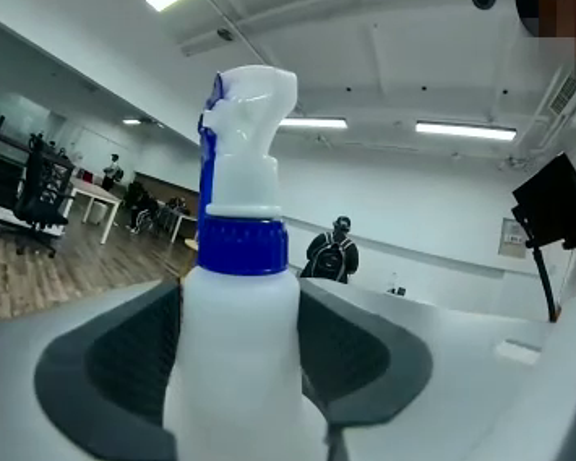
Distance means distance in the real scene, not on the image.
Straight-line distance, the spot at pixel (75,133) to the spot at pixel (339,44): 5.74 m.
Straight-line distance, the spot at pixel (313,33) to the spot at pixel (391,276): 3.42 m.
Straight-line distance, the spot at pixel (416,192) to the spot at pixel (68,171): 4.84 m.
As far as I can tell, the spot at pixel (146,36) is 2.19 m from the camera.
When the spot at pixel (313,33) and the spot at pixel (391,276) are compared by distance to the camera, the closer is the spot at pixel (313,33).
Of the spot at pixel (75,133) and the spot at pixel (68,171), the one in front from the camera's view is the spot at pixel (68,171).
